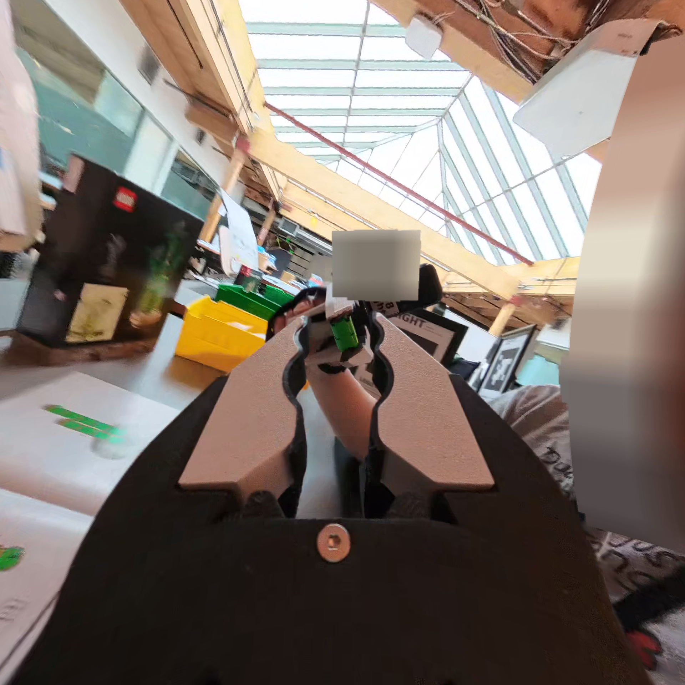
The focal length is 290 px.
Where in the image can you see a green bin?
(248,296)

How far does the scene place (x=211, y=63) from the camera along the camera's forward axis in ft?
13.510

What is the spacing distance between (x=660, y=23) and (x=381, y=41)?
4.735m

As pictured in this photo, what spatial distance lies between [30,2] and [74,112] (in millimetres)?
1017

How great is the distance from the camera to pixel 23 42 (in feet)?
10.346

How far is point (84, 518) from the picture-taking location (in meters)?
0.226

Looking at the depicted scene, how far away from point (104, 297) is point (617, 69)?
2383 millimetres

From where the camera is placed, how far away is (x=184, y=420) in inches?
3.09

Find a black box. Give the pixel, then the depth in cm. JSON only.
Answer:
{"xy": [103, 259], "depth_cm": 37.5}

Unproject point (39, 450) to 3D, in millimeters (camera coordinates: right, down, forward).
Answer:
(-276, 99, 262)

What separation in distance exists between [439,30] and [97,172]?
8.760 ft

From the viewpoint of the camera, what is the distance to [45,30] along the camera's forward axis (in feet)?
10.782

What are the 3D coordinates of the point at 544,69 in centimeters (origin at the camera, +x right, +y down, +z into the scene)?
(138.9, -188.1, 197.9)

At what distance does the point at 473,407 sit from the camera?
8.2 centimetres

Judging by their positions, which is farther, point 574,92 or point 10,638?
point 574,92

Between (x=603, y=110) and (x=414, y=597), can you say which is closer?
(x=414, y=597)

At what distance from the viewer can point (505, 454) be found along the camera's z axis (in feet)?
0.226

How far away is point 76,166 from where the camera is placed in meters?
0.341

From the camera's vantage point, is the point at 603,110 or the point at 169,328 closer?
the point at 169,328
